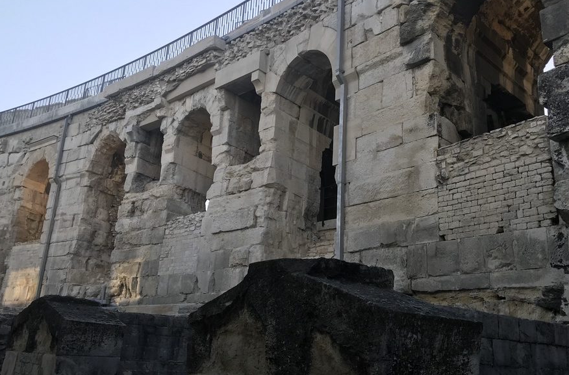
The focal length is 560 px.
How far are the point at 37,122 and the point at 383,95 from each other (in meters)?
11.3

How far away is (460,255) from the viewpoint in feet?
20.7

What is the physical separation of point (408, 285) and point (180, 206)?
582 cm

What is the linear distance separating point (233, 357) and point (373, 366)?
110 centimetres

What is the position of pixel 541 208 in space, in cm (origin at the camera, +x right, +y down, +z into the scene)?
(267, 22, 578)

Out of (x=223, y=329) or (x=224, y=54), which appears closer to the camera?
(x=223, y=329)

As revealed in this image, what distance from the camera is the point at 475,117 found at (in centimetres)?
799

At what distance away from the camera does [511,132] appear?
631cm

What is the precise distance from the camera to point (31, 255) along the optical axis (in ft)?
45.3

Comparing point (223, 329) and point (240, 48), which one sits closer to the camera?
point (223, 329)

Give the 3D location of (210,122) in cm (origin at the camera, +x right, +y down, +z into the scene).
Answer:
(-158, -138, 1193)

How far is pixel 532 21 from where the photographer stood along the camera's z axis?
28.6 feet

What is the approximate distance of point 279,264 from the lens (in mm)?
2874

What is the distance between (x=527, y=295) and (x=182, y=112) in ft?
26.1

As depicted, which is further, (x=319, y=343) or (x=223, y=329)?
(x=223, y=329)

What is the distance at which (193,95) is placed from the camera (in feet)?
37.8

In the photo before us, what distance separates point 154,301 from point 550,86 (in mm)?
7526

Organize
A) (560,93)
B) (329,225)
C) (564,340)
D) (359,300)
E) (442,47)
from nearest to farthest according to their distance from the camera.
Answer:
(359,300) → (564,340) → (560,93) → (442,47) → (329,225)

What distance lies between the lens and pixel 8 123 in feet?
57.9

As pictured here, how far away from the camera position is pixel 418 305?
2563 mm

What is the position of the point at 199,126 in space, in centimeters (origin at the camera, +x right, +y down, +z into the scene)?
(-181, -129, 1189)

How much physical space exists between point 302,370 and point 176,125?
31.4ft

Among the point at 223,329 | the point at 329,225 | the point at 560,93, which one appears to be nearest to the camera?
the point at 223,329
